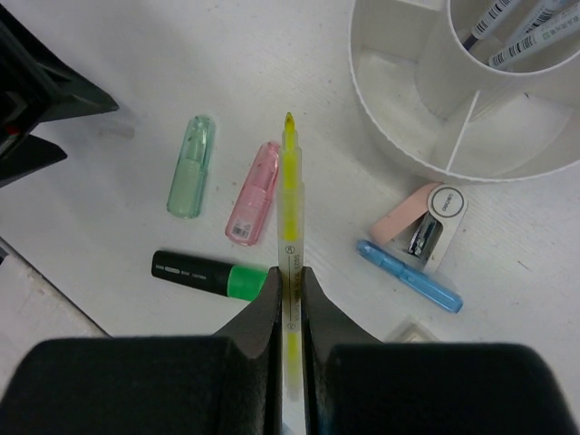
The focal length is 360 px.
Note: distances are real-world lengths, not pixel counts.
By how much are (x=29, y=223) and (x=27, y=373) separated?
0.385m

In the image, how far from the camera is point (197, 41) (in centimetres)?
29.5

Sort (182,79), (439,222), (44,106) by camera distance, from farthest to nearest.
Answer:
(182,79), (439,222), (44,106)

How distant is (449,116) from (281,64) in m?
0.138

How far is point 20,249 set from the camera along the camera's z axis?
34.3 centimetres

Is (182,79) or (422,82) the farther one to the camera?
(182,79)

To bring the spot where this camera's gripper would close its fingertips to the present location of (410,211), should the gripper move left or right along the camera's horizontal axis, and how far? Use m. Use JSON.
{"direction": "right", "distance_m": 0.081}

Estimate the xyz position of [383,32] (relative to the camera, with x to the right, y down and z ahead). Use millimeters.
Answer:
(50, -110, 204)

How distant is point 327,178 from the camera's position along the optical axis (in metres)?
0.282

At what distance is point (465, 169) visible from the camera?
0.248m

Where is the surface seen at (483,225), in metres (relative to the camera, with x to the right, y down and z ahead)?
(0.138, 0.002, 0.263)

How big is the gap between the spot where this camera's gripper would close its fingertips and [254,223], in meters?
0.140

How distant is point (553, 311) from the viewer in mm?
258

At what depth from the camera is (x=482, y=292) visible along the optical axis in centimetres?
26.6

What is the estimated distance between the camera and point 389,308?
0.280 m

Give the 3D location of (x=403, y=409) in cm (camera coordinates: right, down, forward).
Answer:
(0.9, 1.6, 3.0)

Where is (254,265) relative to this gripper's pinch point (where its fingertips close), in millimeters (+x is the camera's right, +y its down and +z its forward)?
(-34, 18, 149)

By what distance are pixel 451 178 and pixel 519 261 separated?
0.402ft

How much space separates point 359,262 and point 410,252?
0.043m

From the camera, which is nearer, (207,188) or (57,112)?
(57,112)

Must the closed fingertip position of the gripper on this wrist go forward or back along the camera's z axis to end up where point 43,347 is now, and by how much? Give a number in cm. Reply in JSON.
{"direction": "back", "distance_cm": 11.5}

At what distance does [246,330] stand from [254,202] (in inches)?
8.09

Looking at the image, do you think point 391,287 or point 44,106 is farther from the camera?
point 391,287

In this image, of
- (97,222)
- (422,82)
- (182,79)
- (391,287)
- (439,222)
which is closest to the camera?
(422,82)

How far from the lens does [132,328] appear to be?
12.77 inches

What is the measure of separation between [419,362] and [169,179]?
306 mm

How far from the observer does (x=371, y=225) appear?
27.8 cm
